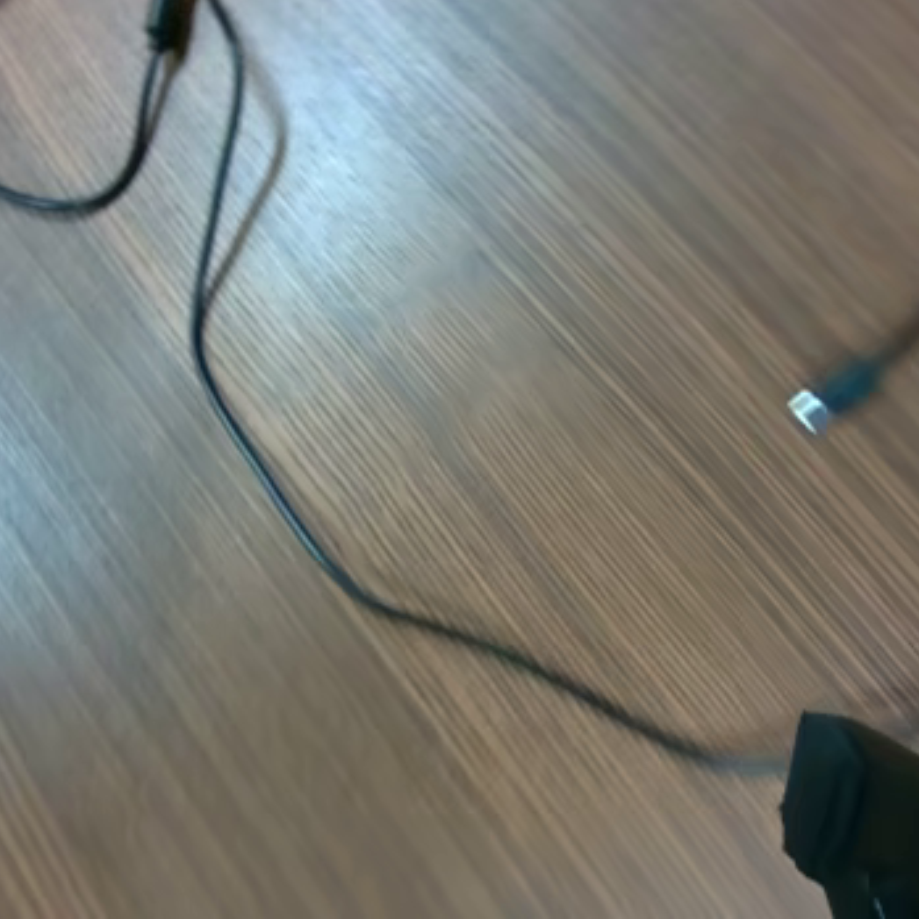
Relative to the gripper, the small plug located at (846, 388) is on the right.
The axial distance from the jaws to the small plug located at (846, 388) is 160 millimeters.
